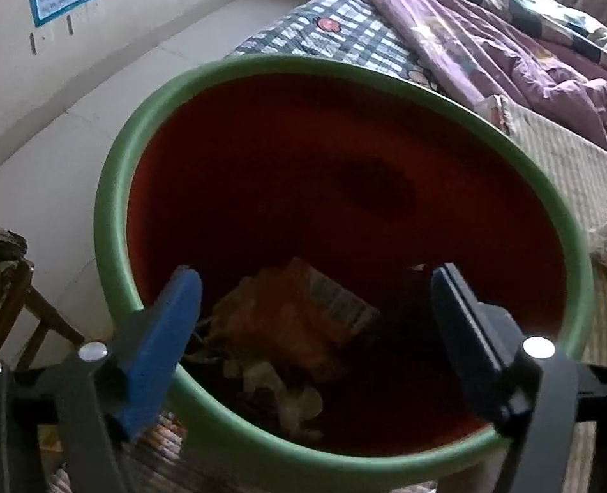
<question>Give the depth of the orange wrapper located at 295,312 relative to the camera.
1: 23 cm
2: 32 cm</question>
<answer>2</answer>
<question>I'd like the distance from the camera to the purple quilt located at 525,69.
1: 250 cm
2: 158 cm
3: 397 cm
4: 100 cm</question>
<answer>4</answer>
<question>Distance between the orange wrapper located at 295,312 and the purple quilt located at 525,69 please
1: 181 cm
2: 45 cm
3: 113 cm
4: 71 cm</question>
<answer>3</answer>
<question>How far back from the lens is the spot at pixel 166,127?
1: 18 cm
2: 38 cm</question>
<answer>1</answer>
<question>What's the z-distance of the spot at pixel 246,23 from the camera?
1: 116 cm
2: 182 cm</question>
<answer>2</answer>
<question>Is it the case that the spot at pixel 583,145 lies farther from the camera than the spot at pixel 145,113?
1: Yes
2: No</question>
<answer>1</answer>
<question>Say the depth of the spot at pixel 270,458.
1: 17 cm
2: 11 cm
3: 28 cm</question>
<answer>2</answer>
